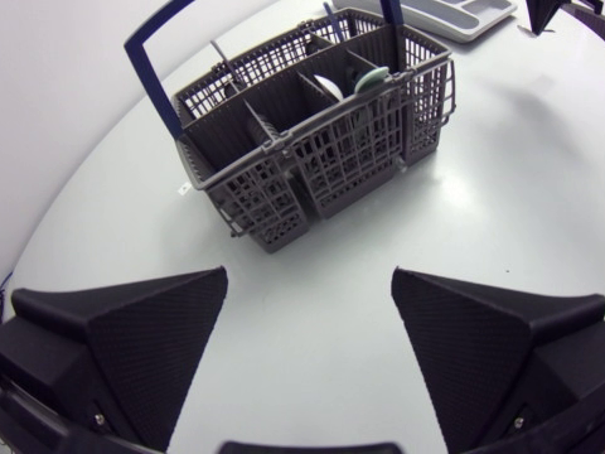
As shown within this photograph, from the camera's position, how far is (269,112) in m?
0.229

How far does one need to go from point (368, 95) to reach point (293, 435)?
0.857 ft

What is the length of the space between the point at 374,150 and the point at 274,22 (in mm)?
540

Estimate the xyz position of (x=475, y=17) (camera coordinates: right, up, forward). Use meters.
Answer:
(0.300, 0.356, 0.324)

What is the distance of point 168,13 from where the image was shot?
126 millimetres

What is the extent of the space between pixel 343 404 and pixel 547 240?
0.231 metres

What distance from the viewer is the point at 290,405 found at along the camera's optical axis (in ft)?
0.657

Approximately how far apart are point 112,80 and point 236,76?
0.452m

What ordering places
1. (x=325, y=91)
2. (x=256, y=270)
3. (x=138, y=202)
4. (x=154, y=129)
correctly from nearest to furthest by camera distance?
(x=325, y=91), (x=256, y=270), (x=138, y=202), (x=154, y=129)

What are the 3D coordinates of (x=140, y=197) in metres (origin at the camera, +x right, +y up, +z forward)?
(-0.235, 0.039, 0.365)

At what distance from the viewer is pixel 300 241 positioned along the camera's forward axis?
0.266 meters

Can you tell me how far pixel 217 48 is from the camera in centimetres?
22.7

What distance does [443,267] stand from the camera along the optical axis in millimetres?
218

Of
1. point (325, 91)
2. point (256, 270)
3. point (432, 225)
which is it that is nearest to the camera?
point (325, 91)

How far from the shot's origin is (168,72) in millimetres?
561

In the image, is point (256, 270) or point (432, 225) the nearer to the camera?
point (432, 225)

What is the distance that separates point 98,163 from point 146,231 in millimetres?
279

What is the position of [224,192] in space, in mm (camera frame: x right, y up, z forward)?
(-51, 22, 181)

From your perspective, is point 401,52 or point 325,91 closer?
point 325,91

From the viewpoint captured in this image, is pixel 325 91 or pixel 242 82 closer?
pixel 325 91

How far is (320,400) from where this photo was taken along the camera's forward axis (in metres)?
0.197

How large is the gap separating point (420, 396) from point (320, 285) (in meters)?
0.126

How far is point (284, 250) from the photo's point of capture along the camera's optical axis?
10.49 inches
